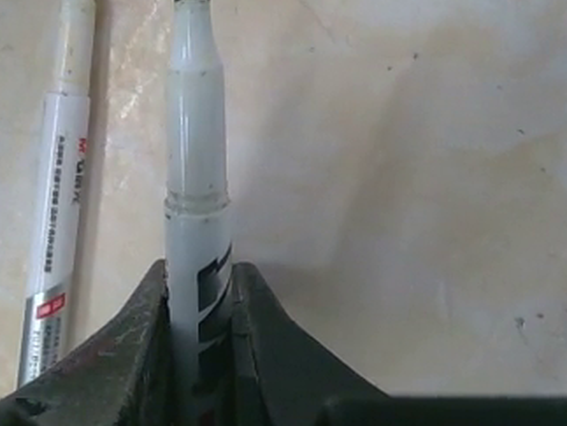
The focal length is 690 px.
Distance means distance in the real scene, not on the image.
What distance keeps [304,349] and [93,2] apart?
0.10 metres

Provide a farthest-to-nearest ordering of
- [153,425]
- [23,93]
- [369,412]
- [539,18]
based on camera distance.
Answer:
1. [23,93]
2. [539,18]
3. [153,425]
4. [369,412]

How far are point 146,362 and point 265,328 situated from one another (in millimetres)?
20

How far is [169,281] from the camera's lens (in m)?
0.11

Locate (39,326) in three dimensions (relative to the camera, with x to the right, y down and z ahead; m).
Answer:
(-0.055, 0.026, 0.153)

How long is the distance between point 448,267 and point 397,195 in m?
0.02

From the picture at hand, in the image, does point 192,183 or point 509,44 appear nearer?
point 192,183

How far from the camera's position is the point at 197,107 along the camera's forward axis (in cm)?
10.6

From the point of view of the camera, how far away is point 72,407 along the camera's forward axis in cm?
7.3

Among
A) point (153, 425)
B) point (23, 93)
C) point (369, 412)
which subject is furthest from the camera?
point (23, 93)

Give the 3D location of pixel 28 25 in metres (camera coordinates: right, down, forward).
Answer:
(-0.060, -0.044, 0.155)

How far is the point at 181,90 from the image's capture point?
10.6 cm

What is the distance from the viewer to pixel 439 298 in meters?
0.15

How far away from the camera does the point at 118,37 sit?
5.96 inches

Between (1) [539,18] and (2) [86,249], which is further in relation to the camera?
(2) [86,249]

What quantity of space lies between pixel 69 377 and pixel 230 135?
0.253ft

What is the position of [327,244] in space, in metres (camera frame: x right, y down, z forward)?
(0.009, 0.007, 0.149)

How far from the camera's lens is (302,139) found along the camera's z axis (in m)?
0.15

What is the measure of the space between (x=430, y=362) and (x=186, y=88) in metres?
0.08

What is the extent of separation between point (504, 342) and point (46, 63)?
0.387 ft

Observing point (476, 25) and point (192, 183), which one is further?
point (476, 25)

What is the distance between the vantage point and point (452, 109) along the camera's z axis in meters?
0.14

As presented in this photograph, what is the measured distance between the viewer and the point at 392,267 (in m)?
0.15
